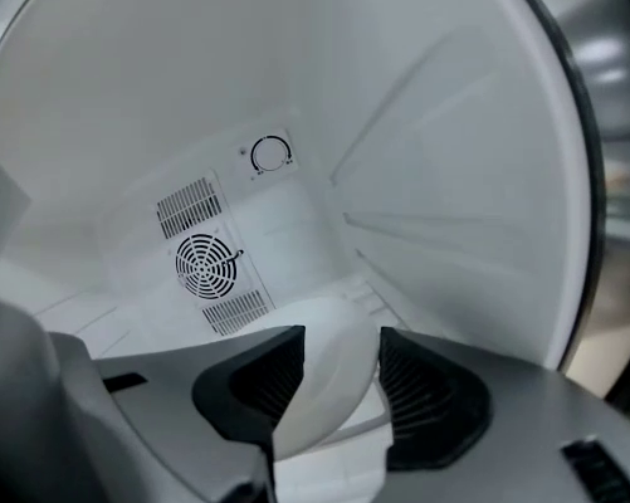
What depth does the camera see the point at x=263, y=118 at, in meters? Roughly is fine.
Roughly 0.18 m
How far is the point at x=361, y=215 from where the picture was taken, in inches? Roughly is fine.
Roughly 5 in
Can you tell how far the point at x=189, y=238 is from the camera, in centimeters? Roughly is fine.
Roughly 21 cm
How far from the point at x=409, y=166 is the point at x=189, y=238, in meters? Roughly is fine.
Roughly 0.24 m
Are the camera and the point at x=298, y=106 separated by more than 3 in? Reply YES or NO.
YES
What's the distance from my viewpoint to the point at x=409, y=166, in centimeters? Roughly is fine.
Roughly 6 cm
